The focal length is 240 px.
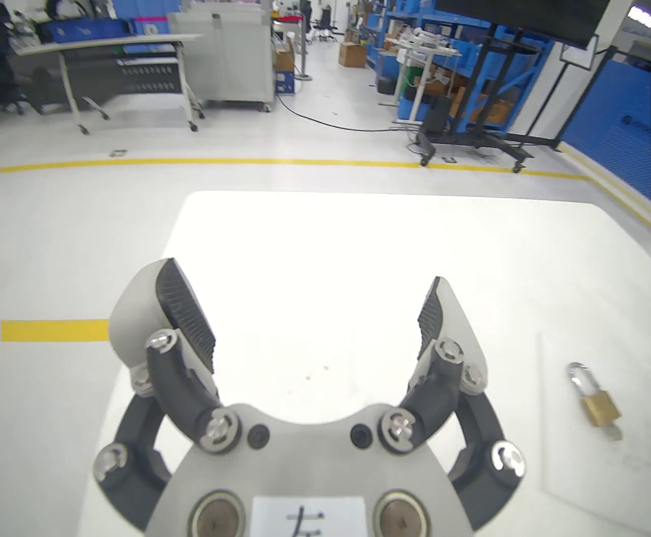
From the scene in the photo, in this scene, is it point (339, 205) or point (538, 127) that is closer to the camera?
point (339, 205)

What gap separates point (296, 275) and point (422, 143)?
94.01 inches

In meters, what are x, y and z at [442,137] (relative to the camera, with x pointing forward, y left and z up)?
(2.226, -1.184, 1.233)

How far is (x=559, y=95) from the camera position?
2.39 metres

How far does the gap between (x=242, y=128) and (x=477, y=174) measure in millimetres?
2274

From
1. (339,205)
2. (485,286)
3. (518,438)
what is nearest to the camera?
(518,438)

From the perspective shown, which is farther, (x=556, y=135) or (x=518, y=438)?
(x=556, y=135)

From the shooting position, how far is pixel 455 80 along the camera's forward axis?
256.5 centimetres

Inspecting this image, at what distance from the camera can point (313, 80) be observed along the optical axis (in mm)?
3875

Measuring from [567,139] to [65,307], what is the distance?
480.8 cm

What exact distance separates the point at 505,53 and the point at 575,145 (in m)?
1.76

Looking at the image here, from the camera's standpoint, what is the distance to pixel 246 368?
0.27 metres

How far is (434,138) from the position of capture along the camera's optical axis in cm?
220.6

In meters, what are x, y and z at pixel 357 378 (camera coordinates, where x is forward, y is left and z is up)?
(0.272, -0.047, -0.124)

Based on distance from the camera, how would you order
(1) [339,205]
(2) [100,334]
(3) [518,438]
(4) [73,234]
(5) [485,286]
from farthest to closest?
1. (4) [73,234]
2. (2) [100,334]
3. (1) [339,205]
4. (5) [485,286]
5. (3) [518,438]

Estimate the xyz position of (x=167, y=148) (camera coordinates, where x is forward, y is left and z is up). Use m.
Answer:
(2.031, 1.278, 1.033)

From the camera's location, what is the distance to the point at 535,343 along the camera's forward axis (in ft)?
1.04

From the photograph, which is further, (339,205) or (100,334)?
(100,334)

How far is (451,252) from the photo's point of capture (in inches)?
16.33

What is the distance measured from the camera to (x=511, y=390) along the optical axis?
27.5 cm

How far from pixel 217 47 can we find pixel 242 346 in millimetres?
3150

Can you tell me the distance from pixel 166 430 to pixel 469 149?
10.401ft

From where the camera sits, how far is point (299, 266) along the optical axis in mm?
365
